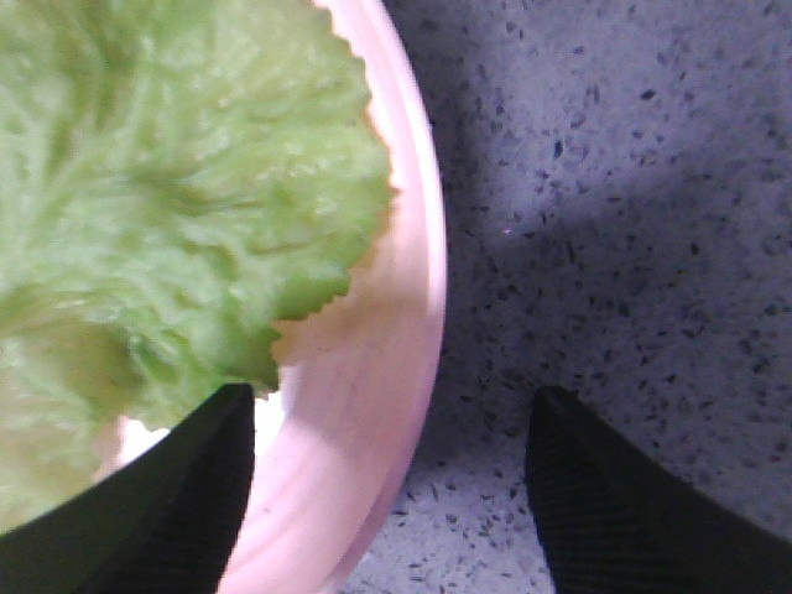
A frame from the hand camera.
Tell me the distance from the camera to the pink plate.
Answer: The pink plate is at a depth of 12.7 cm.
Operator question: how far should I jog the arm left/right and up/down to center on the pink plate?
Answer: The horizontal and vertical correction to target the pink plate is 0.8 cm to the left and 0.9 cm up.
